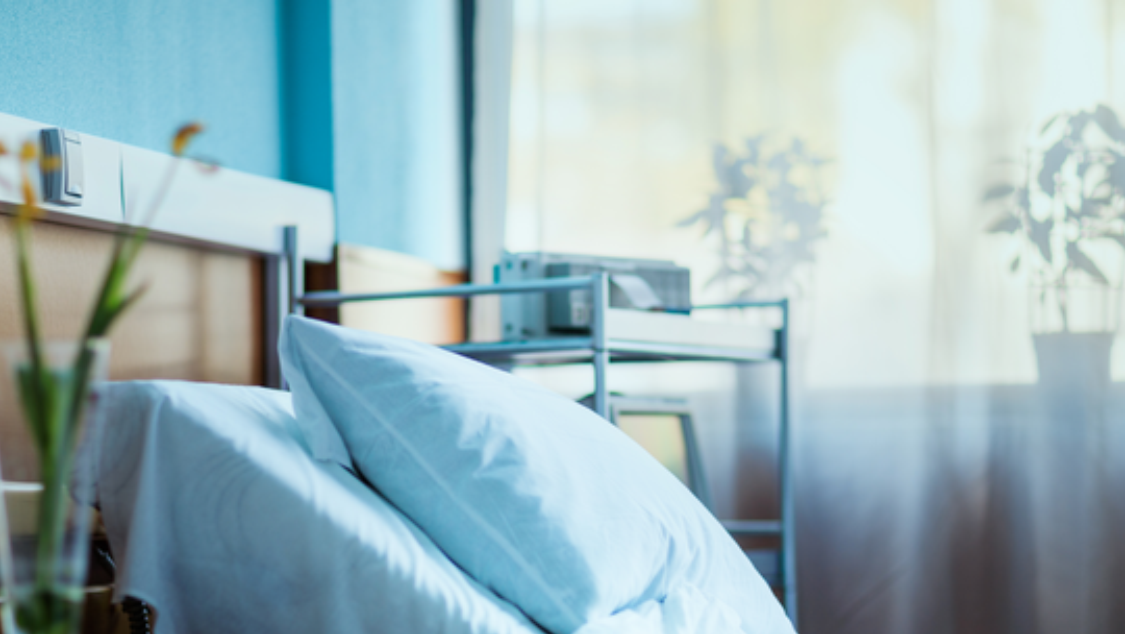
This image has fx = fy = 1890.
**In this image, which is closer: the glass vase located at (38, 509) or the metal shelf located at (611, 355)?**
The glass vase

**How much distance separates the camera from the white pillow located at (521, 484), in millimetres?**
~1724 millimetres

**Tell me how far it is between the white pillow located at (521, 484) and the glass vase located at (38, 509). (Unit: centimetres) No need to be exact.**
~55 centimetres

